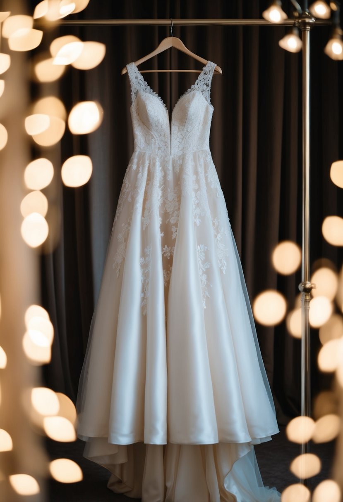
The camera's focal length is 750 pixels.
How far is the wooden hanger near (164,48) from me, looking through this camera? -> The depth is 334.8 cm.
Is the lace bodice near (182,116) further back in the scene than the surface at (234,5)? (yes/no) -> no
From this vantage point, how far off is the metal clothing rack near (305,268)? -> I'd say 288.0 cm.
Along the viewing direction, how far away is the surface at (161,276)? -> 308.1 cm from the camera.
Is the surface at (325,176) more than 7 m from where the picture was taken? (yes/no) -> no
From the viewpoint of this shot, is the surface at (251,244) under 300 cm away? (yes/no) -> no
